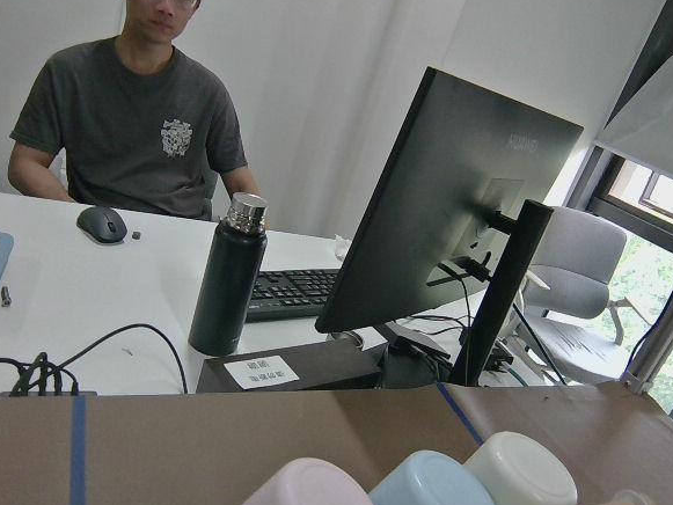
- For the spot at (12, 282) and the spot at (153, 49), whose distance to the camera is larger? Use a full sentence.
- Checking the spot at (12, 282) against the spot at (153, 49), the farther from the camera turns out to be the spot at (153, 49).
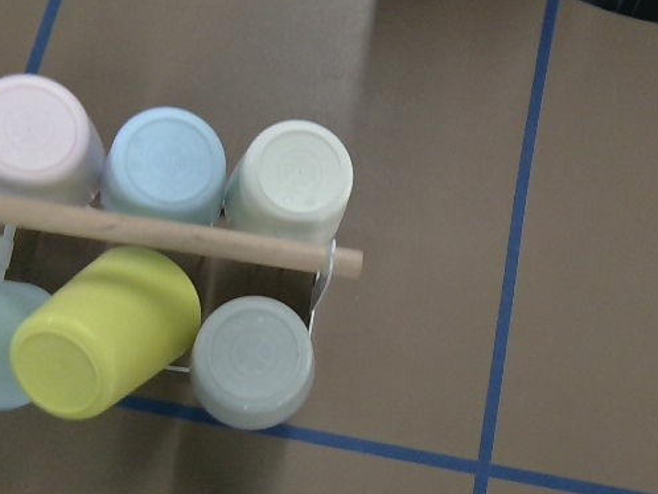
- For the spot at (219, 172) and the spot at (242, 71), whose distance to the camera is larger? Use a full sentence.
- Checking the spot at (219, 172) against the spot at (242, 71), the farther from the camera turns out to be the spot at (242, 71).
